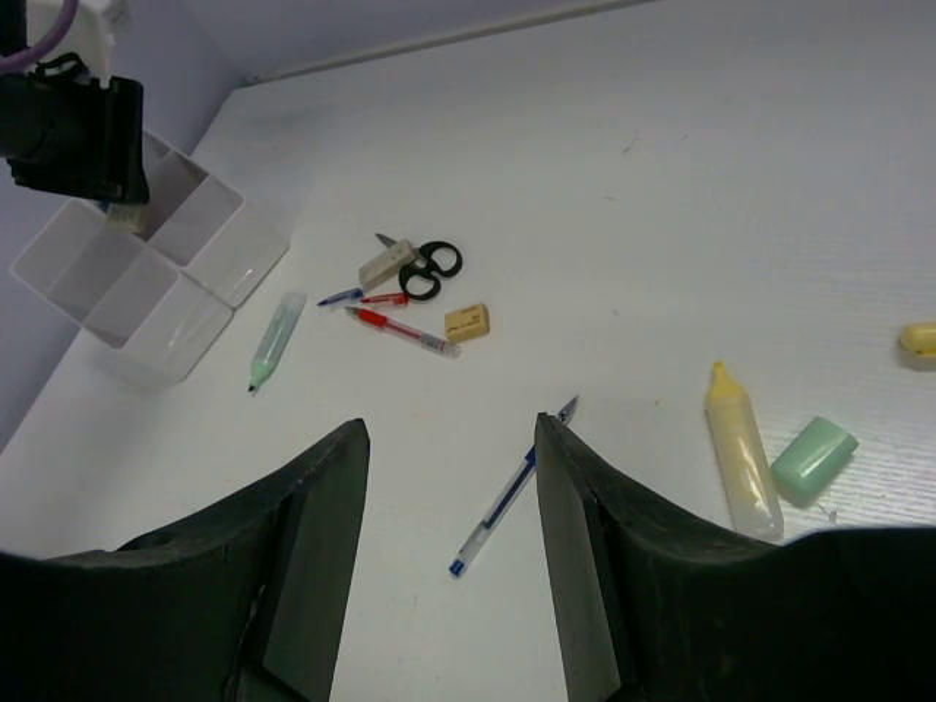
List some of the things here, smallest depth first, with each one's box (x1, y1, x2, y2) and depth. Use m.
green eraser: [772, 417, 858, 506], 0.294 m
yellow plastic object: [705, 361, 784, 541], 0.300 m
blue pen: [449, 396, 579, 578], 0.366 m
small tan block: [445, 304, 490, 344], 0.438 m
red pen: [345, 307, 461, 358], 0.459 m
red pen: [361, 292, 410, 307], 0.495 m
black scissors: [376, 234, 462, 301], 0.499 m
white eraser: [358, 240, 417, 291], 0.508 m
white compartment organizer: [12, 200, 233, 383], 0.533 m
green marker: [249, 291, 307, 393], 0.543 m
white compartment organizer: [140, 133, 288, 309], 0.569 m

